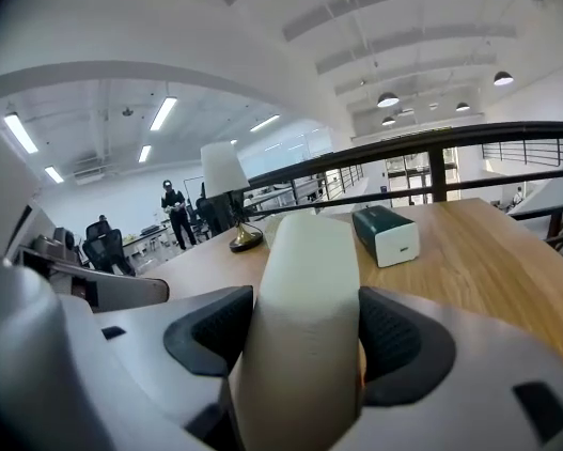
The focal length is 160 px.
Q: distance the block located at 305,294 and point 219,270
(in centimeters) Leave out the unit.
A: 45.7
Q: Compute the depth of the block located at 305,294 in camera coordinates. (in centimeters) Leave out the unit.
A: 8.2
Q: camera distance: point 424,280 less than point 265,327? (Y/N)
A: N
